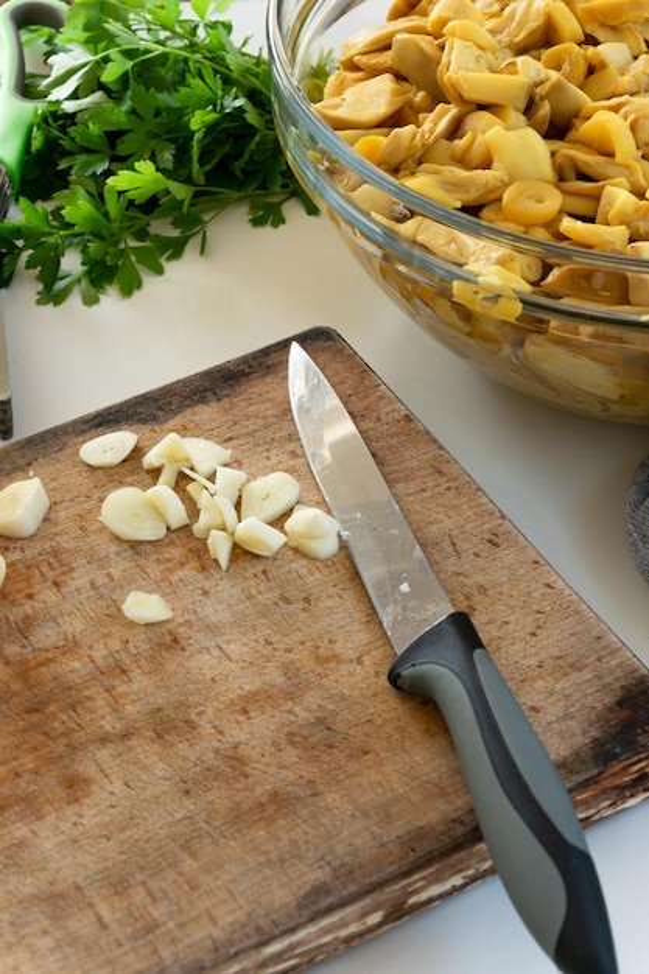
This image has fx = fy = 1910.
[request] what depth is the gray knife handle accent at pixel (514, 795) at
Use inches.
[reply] 21.0 in
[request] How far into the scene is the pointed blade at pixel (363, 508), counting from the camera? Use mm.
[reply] 642 mm
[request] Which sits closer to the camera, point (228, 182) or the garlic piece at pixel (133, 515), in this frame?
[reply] the garlic piece at pixel (133, 515)
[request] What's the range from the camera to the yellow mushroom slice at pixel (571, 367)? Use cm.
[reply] 63.3 cm
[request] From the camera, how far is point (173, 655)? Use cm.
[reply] 60.9 cm
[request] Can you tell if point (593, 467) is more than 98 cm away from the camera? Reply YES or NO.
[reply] NO
